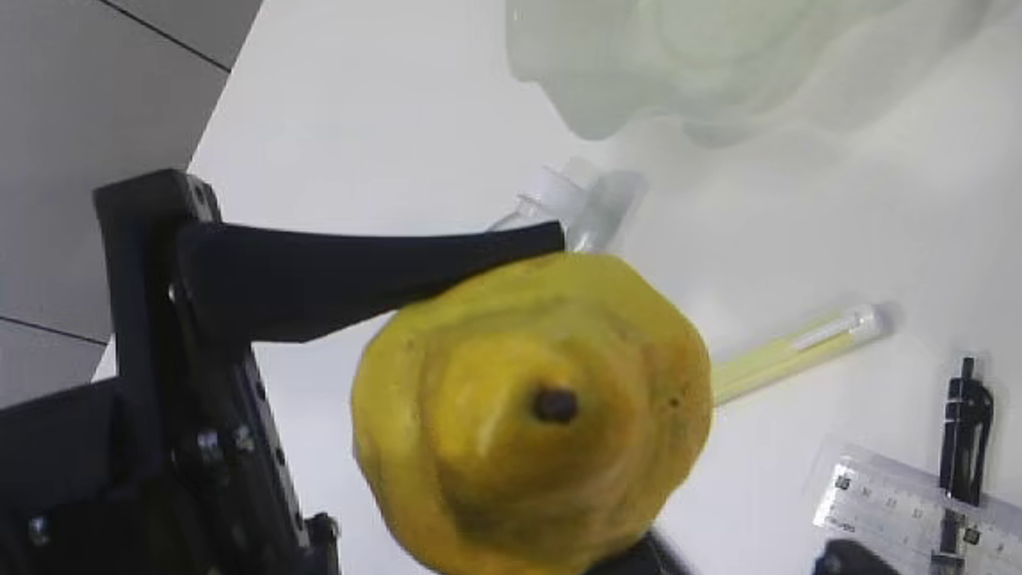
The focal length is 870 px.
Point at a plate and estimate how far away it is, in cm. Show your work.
Location: (711, 56)
Edges: (510, 68), (930, 68)
Apparent span = 930 - 510 = 420 px
Actual span ≈ 20.5 cm
Depth = focal length × actual span / apparent span = 870 × 20.5 / 420 = 42.5 cm
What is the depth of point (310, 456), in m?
0.570
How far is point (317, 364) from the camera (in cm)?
58.8
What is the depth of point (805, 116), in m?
0.410
